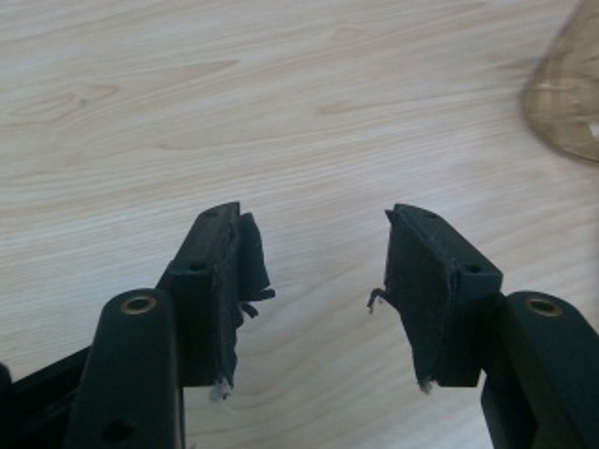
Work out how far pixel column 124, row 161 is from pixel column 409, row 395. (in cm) 17.7
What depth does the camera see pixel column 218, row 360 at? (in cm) 7.8
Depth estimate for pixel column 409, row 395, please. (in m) 0.165
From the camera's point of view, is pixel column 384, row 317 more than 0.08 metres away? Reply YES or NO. YES
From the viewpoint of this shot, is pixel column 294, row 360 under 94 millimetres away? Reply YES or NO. NO
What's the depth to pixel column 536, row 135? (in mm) 231
